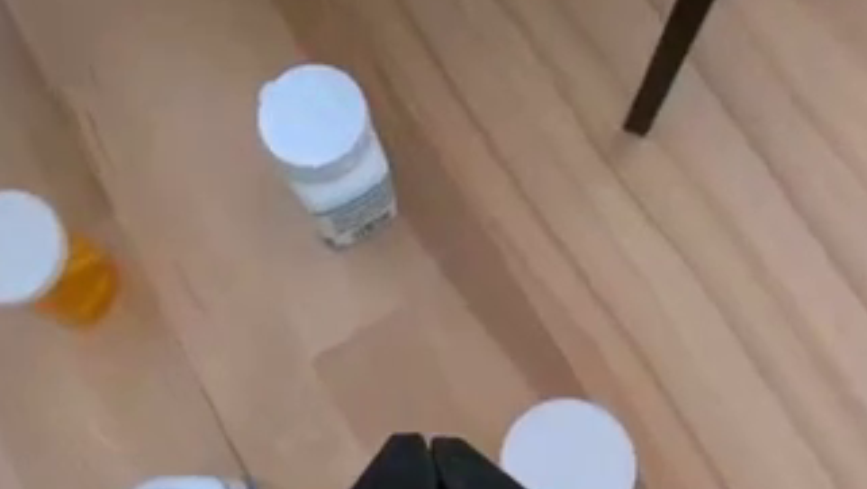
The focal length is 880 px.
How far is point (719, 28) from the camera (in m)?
0.385
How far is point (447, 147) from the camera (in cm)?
38.8
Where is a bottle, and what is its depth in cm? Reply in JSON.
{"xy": [314, 114], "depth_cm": 30.8}
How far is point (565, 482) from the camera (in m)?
0.291
